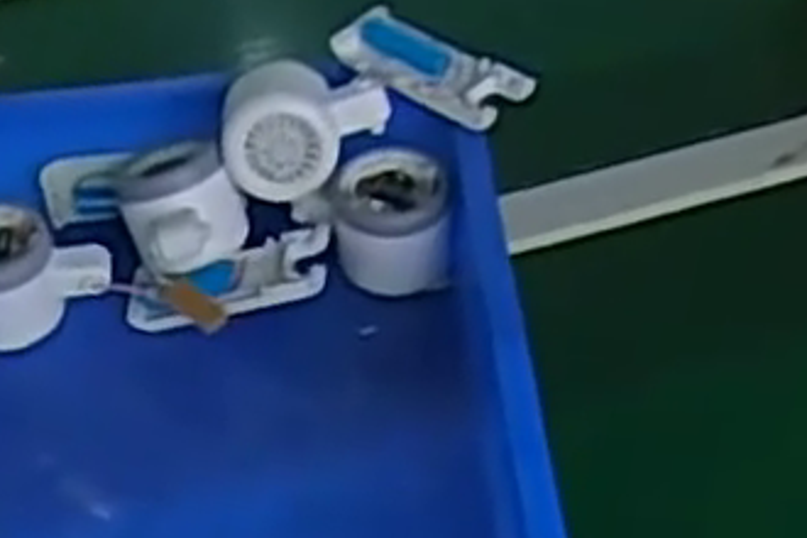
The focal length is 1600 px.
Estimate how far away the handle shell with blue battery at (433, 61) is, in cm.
80.0
